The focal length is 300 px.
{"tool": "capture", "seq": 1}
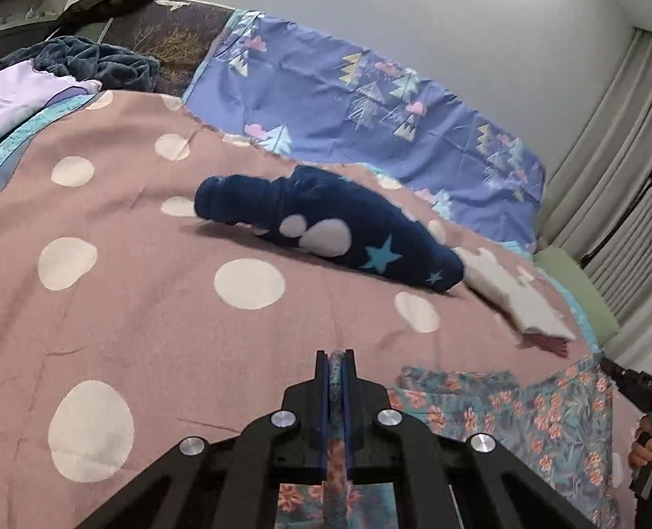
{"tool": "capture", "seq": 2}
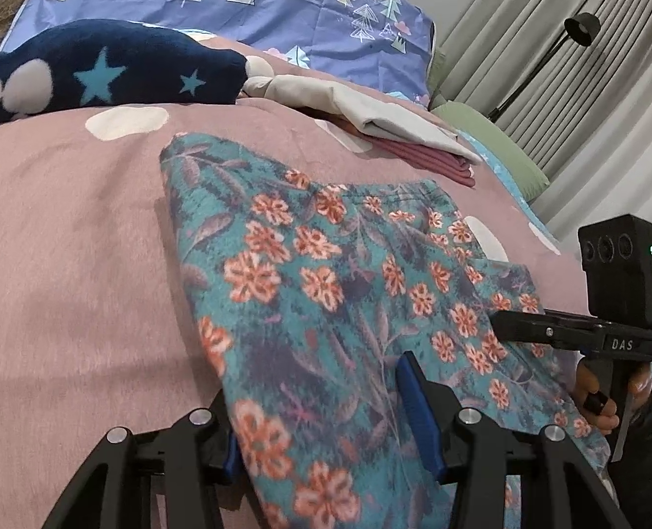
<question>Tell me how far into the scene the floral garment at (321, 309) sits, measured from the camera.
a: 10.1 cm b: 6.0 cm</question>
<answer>a</answer>
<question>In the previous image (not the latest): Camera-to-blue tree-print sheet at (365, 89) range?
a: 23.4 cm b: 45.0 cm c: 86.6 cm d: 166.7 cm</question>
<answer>c</answer>
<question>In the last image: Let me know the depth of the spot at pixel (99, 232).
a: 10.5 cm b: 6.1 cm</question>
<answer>a</answer>
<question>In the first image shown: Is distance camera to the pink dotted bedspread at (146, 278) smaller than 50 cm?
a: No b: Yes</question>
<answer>b</answer>
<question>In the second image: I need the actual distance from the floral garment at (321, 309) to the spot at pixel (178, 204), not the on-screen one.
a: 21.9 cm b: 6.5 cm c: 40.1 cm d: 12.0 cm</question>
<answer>b</answer>
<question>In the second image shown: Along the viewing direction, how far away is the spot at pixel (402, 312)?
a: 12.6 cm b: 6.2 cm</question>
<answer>a</answer>
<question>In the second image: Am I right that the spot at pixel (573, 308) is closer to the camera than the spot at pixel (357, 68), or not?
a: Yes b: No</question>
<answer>a</answer>
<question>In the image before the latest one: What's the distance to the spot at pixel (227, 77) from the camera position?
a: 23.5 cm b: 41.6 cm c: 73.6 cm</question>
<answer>c</answer>
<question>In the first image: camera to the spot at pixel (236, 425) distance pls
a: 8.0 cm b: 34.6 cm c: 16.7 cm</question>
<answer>c</answer>
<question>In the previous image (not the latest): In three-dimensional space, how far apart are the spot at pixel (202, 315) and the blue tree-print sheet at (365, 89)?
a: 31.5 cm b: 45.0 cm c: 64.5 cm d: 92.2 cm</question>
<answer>d</answer>
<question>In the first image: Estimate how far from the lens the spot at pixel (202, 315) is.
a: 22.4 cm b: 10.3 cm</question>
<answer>a</answer>
